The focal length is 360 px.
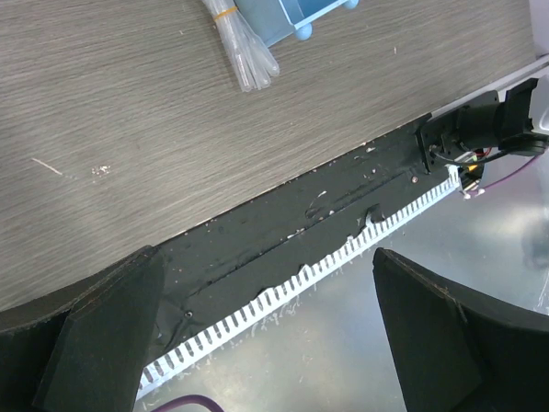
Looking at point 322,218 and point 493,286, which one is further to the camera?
point 493,286

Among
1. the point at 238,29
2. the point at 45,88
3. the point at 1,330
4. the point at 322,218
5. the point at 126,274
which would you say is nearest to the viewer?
the point at 1,330

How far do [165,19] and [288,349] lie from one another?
37.1 centimetres

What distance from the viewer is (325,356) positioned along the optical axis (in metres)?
0.452

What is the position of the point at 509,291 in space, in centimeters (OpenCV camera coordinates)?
(44.0, 15.9, 66.3)

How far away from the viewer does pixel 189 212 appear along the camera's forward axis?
1.166ft

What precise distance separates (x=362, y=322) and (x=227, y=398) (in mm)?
200

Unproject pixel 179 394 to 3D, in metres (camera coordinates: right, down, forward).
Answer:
(-0.097, 0.192, 0.362)

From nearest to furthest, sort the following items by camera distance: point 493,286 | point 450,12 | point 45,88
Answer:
point 45,88
point 450,12
point 493,286

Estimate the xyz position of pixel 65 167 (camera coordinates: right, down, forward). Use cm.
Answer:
(-17.4, -3.2, 30.1)

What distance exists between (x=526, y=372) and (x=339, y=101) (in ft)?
1.334

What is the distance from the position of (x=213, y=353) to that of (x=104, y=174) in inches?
8.32

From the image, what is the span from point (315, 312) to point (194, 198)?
20.7 centimetres

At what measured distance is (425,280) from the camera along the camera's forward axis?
0.344ft

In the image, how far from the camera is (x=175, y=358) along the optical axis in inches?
14.08

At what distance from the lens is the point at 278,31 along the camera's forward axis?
334 millimetres

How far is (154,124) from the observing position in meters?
0.333

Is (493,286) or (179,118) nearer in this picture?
(179,118)

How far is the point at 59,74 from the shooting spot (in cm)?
29.4

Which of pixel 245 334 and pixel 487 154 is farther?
pixel 487 154

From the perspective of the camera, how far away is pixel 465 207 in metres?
0.576

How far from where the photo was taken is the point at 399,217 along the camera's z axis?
1.643 feet

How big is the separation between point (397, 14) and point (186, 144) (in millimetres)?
336
